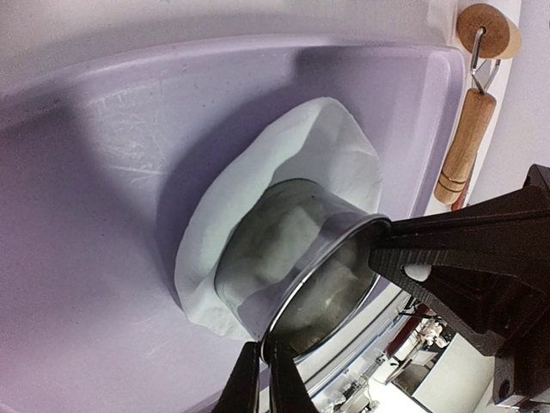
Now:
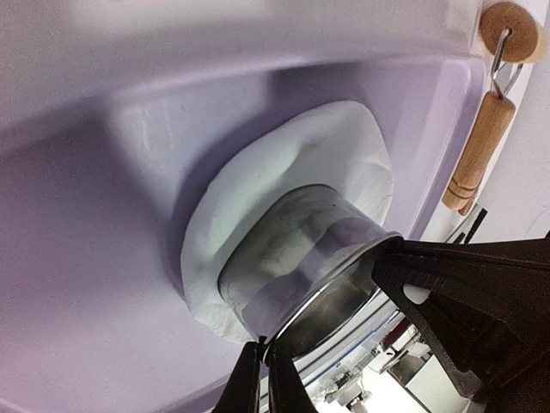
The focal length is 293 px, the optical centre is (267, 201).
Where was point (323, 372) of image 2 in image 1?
[330, 380]
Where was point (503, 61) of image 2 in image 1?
[480, 58]
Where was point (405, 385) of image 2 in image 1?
[411, 395]
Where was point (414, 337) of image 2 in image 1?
[417, 346]
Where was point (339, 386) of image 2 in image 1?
[346, 397]
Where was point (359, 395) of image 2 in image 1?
[367, 405]
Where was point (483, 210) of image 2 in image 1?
hidden
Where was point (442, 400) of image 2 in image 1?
[450, 406]
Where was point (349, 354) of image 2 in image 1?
[354, 361]
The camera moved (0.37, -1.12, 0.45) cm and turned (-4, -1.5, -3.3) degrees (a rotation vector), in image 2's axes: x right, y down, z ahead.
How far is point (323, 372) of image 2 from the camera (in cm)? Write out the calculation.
Match in image 1: (330, 380)
Lens distortion: too large to triangulate
Depth ≈ 39.2 cm
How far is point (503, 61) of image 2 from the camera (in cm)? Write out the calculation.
Match in image 1: (480, 58)
Lens distortion: too large to triangulate
Depth ≈ 12.7 cm
